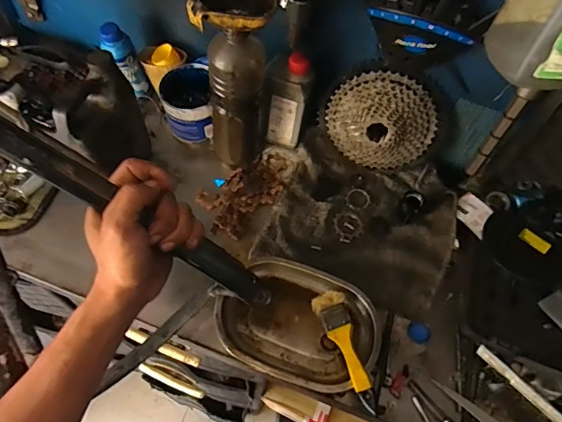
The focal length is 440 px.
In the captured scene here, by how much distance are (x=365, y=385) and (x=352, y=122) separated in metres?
0.374

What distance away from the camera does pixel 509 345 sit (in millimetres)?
549

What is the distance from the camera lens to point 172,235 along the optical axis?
0.394 meters

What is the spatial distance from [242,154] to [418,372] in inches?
16.31

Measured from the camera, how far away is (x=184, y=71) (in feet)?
2.364

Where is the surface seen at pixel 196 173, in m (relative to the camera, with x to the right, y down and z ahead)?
(-0.150, -0.067, 0.766)

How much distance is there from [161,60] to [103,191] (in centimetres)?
41.8

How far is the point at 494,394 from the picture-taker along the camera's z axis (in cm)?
56.6

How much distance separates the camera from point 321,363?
0.590 meters

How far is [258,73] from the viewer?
0.568 meters

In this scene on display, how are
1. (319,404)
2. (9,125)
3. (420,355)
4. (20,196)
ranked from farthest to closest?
(319,404), (20,196), (420,355), (9,125)

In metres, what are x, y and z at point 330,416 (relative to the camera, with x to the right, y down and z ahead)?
(0.106, 0.438, 0.935)

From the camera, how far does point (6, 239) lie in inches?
25.46

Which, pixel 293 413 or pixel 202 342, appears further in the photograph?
pixel 293 413

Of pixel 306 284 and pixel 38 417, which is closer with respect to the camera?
pixel 38 417

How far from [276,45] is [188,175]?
0.266 meters

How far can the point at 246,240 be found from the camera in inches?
26.74

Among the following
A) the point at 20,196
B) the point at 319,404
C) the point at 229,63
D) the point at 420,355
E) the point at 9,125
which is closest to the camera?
the point at 9,125

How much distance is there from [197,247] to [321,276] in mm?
258

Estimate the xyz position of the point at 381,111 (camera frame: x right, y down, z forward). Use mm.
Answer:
(147, -146, 642)

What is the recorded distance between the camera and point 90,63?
1.874ft

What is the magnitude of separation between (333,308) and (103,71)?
447mm

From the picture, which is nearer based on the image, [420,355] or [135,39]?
[420,355]
